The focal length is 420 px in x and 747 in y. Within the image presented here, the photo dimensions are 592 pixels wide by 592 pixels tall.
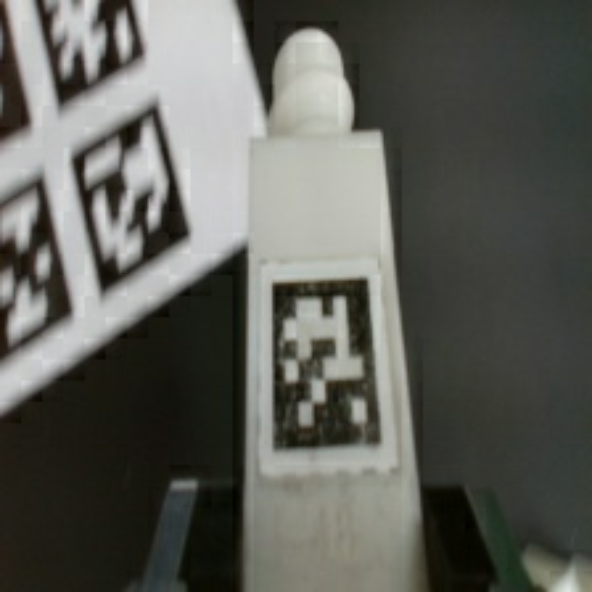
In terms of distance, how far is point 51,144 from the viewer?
8.30 inches

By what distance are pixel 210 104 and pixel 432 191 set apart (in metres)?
0.122

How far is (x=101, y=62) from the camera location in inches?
8.52

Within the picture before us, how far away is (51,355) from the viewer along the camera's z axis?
0.202 m

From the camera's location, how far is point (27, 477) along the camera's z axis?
196mm

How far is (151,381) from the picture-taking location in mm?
205

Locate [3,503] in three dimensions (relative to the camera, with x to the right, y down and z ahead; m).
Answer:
(-0.138, 0.056, 0.194)

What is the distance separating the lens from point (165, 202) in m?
0.213

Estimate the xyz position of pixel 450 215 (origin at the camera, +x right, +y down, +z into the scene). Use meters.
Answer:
(0.081, -0.023, 0.227)

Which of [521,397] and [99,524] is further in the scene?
[521,397]

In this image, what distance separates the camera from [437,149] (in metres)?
0.229

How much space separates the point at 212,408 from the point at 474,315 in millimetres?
140

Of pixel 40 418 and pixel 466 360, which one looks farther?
pixel 466 360

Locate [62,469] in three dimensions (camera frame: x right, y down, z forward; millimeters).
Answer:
(-113, 47, 198)

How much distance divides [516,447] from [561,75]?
123 millimetres

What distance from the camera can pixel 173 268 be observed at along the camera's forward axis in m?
0.211

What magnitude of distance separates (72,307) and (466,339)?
0.200 metres

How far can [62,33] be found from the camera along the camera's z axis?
0.216 meters

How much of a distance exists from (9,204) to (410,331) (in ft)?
0.674

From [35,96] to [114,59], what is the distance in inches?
1.59
